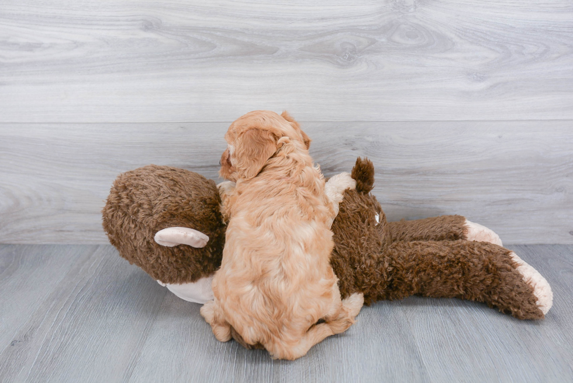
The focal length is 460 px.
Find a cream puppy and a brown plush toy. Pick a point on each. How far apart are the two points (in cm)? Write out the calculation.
Cream puppy: at (278, 242), depth ≈ 50.8 cm
Brown plush toy: at (355, 253), depth ≈ 61.0 cm
Difference across the image ≈ 10.3 cm
Depth difference = 61.0 - 50.8 = 10.2 cm
Total distance = √(difference across the image² + depth difference²) = √(10.3² + 10.2²) = 14.5 cm
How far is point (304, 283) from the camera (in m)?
0.514
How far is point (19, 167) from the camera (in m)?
0.735
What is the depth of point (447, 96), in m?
0.677
